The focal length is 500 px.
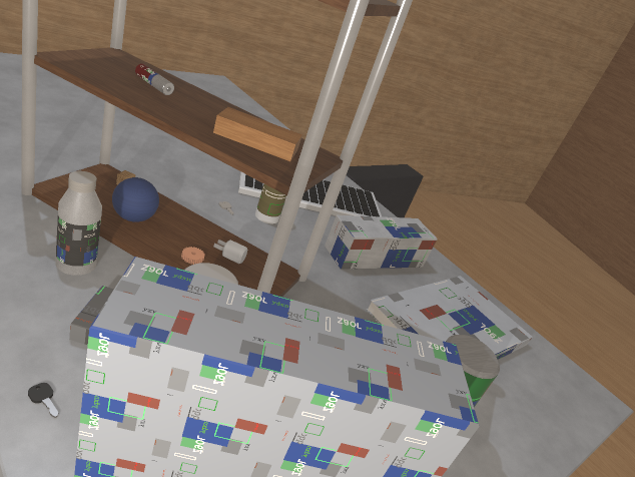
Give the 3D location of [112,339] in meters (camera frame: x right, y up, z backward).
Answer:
(-0.088, -0.043, -0.214)

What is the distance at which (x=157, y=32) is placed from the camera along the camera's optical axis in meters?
2.494

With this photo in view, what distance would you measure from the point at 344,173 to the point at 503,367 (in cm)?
38.8

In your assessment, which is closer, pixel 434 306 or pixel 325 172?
pixel 325 172

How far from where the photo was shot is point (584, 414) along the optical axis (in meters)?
0.735

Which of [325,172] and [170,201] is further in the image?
[170,201]

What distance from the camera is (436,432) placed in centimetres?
23.7

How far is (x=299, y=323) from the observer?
9.98 inches

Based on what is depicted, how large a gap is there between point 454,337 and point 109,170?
0.632m

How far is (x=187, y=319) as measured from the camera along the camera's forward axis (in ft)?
0.760

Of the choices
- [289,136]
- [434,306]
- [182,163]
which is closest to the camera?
[289,136]

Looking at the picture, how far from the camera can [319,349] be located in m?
0.242

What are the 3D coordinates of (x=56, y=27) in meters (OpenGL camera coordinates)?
(-1.218, 0.985, -2.338)

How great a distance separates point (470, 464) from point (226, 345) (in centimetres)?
48.2

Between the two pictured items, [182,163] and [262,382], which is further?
[182,163]

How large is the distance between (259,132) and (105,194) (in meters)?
0.331

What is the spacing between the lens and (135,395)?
232 mm

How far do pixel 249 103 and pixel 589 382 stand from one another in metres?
1.063

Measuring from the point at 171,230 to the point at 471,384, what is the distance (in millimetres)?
485

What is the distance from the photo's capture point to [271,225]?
2.953 feet

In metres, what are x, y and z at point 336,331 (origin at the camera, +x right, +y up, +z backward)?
(0.010, -0.048, -0.257)

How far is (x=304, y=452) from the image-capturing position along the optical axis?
0.249m

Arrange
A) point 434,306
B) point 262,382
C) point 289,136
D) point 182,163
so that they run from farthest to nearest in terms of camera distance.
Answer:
point 182,163 → point 434,306 → point 289,136 → point 262,382
